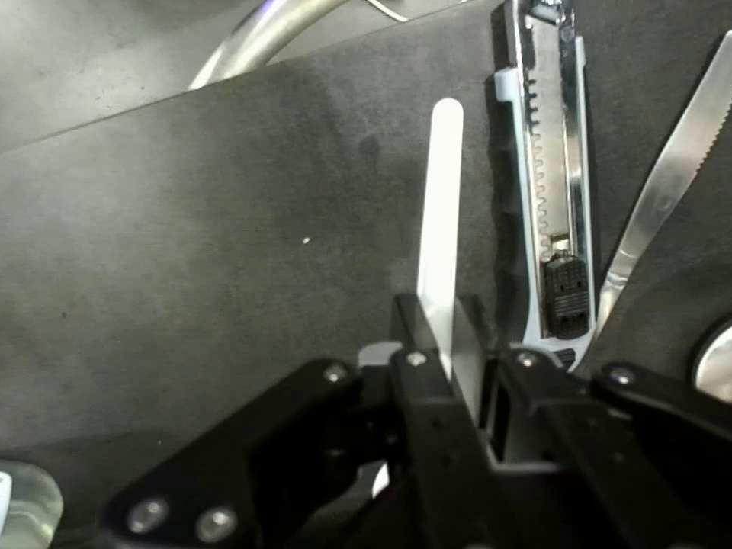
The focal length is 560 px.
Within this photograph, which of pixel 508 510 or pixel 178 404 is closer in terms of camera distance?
pixel 508 510

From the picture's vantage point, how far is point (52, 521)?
261 mm

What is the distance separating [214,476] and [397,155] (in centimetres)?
16.8

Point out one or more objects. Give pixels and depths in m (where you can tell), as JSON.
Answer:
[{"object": "table knife", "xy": [672, 168], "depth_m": 0.239}, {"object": "white spoon", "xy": [439, 220]}, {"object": "box cutter", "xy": [558, 174], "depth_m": 0.220}]

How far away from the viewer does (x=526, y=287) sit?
0.778ft

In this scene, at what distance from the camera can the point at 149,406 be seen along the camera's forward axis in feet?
0.868

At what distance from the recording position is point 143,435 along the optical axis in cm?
27.0

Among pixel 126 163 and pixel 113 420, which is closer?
pixel 126 163

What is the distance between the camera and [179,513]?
80 mm

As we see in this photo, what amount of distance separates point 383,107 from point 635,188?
0.369ft

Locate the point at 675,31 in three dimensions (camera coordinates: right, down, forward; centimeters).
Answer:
(11.9, -9.3, 22.1)

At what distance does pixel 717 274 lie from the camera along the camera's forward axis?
0.259 metres

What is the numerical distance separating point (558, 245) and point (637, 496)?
6.24 inches

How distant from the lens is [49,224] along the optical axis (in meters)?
0.230

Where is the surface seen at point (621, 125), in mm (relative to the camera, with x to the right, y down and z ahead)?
(103, -61, 232)

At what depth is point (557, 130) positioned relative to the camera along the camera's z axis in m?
0.214

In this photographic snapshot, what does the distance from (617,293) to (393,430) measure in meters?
0.173
